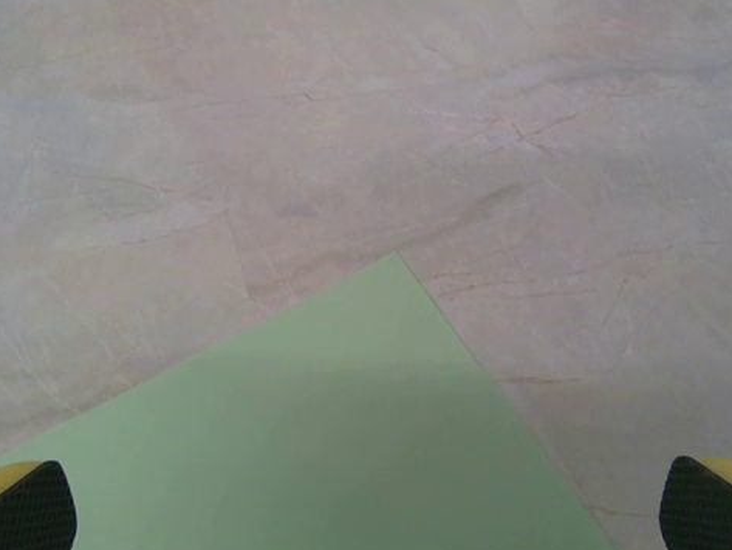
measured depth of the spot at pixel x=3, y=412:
7 inches
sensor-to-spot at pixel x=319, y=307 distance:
7 inches
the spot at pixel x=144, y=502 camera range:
6 inches
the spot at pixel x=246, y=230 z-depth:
8 inches
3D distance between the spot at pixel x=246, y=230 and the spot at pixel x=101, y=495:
4 inches
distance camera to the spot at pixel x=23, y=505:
3 inches
